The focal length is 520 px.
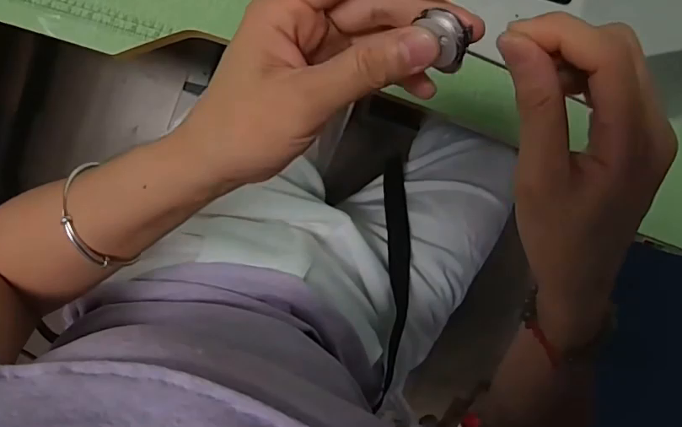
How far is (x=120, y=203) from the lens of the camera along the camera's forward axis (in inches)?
9.73

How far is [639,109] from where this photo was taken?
0.524 ft

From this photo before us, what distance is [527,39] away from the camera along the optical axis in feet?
0.567

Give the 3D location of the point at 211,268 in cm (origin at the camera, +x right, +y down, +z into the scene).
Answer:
(-10.0, 4.4, 39.6)

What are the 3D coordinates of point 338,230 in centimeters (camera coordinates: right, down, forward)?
(-0.2, 1.6, 48.9)

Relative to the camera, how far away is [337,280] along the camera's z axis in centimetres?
44.4

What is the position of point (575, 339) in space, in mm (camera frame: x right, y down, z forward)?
(115, 64, 231)

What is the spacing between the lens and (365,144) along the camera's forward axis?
1.267 m

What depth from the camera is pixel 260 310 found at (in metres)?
0.384

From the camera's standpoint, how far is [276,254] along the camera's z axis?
42.4cm

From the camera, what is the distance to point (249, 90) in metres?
0.202

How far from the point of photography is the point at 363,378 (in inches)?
16.69
